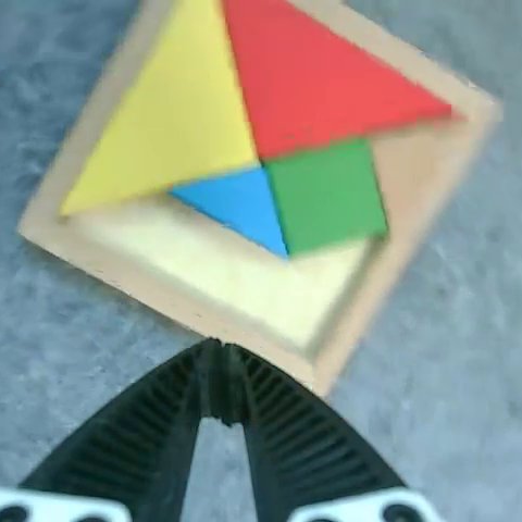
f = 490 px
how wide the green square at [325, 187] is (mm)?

Looks like 35 mm.

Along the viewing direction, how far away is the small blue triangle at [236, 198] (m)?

Somewhere near 0.164 m.

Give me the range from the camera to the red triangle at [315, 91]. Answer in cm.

16.4 cm.

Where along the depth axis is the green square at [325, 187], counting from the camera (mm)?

Roughly 165 mm.

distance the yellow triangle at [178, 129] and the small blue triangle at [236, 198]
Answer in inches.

Roughly 1.2 in in a straight line.

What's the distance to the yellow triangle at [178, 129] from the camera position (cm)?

About 16.2 cm.

